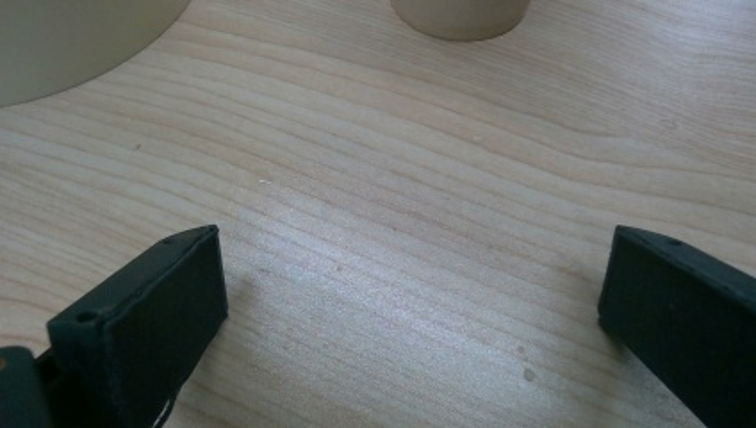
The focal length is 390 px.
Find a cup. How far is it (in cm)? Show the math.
Location: (451, 20)
Opposite edges: (405, 20), (519, 20)
Span in the image = 519 - 405 = 114 px
Actual span ~ 4.1 cm
Depth = focal length * actual span / span in the image = 390 * 4.1 / 114 = 14.0 cm
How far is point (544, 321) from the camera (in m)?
0.097
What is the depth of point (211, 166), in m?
0.117
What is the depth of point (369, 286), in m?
0.101
